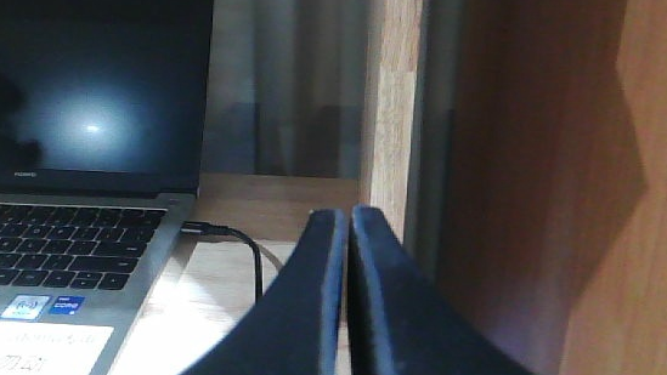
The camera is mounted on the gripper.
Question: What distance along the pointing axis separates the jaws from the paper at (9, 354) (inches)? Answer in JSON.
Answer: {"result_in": 7}

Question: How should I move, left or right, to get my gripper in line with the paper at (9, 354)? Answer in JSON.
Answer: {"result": "left"}

